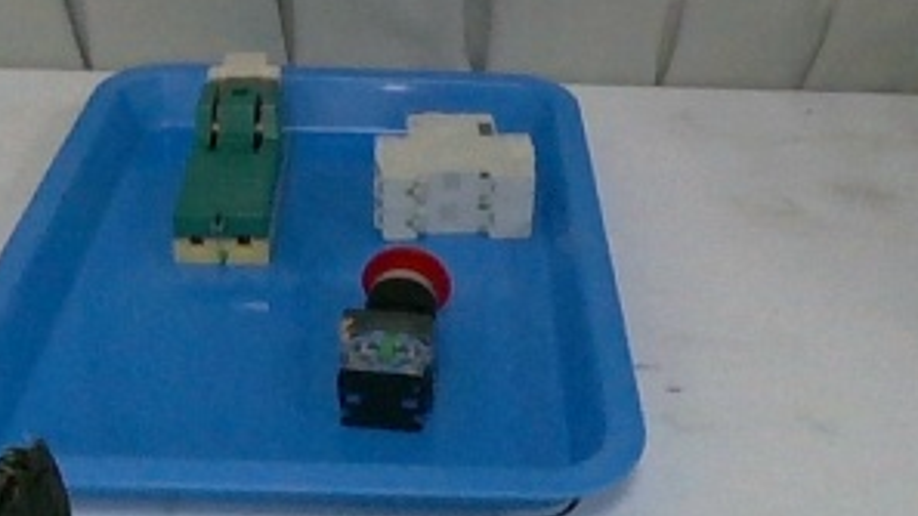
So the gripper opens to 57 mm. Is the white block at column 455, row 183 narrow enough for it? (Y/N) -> N
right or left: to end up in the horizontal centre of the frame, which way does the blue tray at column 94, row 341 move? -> Right
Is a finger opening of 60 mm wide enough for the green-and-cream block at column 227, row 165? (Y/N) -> Y
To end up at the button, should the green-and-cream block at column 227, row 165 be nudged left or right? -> Right
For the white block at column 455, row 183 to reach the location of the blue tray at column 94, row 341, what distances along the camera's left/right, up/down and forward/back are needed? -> Left by 155 mm, down by 68 mm, back by 63 mm
